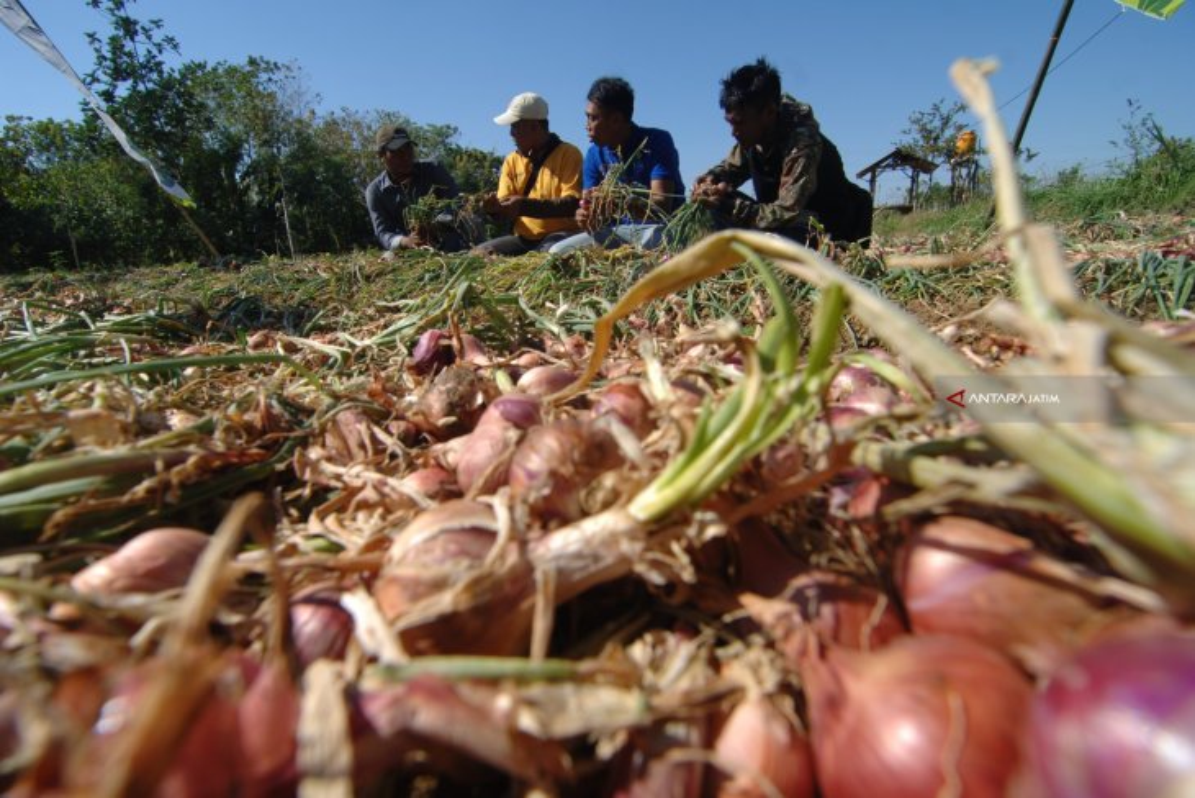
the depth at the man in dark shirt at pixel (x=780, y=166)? ~3.499 m.
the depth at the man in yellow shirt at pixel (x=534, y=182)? ~4.137 m.
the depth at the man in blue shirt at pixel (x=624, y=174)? ~3.471 m.
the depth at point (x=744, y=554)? ~1.082 m.
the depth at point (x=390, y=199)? ~4.517 m.
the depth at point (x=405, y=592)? ~1.013 m.
